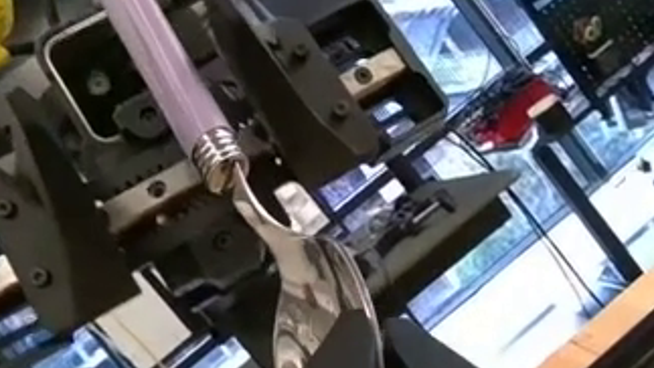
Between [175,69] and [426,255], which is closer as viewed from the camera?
[175,69]

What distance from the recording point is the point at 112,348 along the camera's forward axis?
2.943m

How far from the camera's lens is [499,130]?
100.82 inches

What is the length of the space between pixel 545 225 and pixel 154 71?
10.688 feet

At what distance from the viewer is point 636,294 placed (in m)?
0.700

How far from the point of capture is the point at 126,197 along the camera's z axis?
0.216 meters

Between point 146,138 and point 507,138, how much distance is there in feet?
7.890

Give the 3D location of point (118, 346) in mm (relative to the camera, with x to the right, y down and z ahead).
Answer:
(-951, 744, 2942)

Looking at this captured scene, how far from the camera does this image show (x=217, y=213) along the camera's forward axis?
226 millimetres

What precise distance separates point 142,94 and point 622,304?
2.037 ft

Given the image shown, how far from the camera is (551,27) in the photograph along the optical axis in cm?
216.3

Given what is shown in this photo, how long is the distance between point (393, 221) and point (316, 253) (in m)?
1.026

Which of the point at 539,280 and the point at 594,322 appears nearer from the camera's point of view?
the point at 594,322

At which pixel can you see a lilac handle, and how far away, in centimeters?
(152,27), 14.7 centimeters

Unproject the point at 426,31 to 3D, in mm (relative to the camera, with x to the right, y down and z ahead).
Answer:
(535, -818, 3588)

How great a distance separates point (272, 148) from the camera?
198 millimetres

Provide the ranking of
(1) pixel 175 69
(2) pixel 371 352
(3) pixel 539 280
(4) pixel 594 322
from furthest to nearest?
(3) pixel 539 280, (4) pixel 594 322, (1) pixel 175 69, (2) pixel 371 352

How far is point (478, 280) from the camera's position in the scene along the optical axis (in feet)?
11.390
